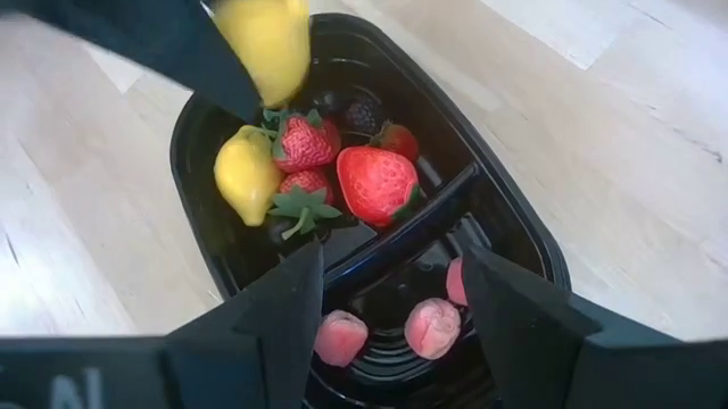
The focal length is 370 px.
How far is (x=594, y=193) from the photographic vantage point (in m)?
0.212

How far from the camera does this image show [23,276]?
11.21 inches

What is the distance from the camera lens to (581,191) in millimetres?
214

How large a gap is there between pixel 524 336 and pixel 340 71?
21.3 cm

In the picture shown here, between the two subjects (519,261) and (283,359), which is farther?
(519,261)

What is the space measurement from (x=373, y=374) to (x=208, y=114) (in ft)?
0.619

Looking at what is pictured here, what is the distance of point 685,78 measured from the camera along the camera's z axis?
21.5 cm

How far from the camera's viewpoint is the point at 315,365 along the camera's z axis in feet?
0.687

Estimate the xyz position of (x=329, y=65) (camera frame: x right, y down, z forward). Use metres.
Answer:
(-0.023, -0.092, 0.246)

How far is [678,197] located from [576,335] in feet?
0.664

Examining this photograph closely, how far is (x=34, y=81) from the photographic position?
1.109 ft

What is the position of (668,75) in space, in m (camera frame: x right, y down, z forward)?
(0.182, -0.077, 0.218)

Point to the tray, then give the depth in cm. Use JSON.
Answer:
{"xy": [191, 130], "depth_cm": 22.8}

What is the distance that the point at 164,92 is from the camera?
0.984 ft

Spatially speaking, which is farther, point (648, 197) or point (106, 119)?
point (106, 119)

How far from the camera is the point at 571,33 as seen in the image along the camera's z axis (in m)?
0.238

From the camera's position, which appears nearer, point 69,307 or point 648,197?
point 648,197

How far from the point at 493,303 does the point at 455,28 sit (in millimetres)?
228
